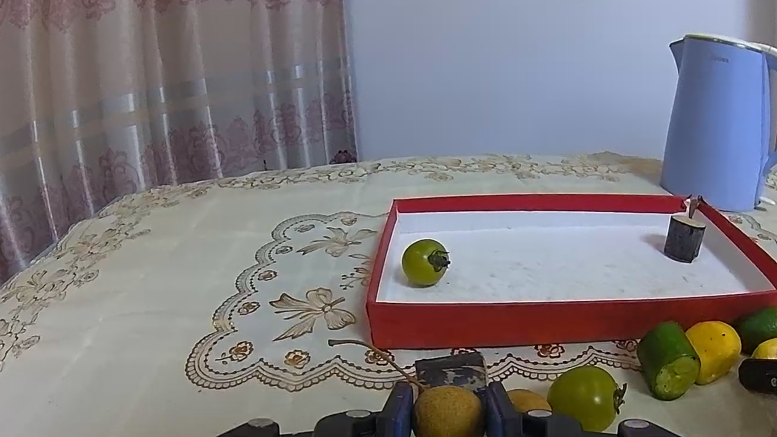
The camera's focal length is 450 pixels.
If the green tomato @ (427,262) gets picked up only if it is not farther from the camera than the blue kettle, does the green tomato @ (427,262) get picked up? Yes.
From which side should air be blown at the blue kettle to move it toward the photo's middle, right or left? Right.
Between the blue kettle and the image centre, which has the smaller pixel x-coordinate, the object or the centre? The centre.
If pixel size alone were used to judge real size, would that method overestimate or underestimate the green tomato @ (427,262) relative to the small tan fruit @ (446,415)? Underestimate.
